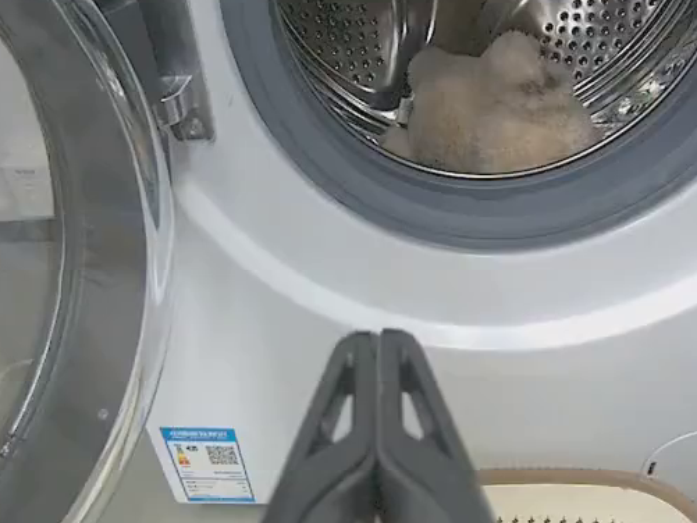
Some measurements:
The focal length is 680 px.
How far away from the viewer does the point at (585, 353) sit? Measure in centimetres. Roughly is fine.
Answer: Approx. 51 centimeters.
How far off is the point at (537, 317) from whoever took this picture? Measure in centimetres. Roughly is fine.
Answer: Approx. 51 centimeters.
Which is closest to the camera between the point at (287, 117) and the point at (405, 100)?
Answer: The point at (287, 117).
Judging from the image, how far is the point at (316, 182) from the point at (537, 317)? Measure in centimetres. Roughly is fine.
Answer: Approx. 20 centimeters.
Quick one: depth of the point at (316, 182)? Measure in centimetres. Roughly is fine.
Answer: Approx. 47 centimeters.
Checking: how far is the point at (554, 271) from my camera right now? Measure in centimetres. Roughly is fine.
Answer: Approx. 49 centimeters.
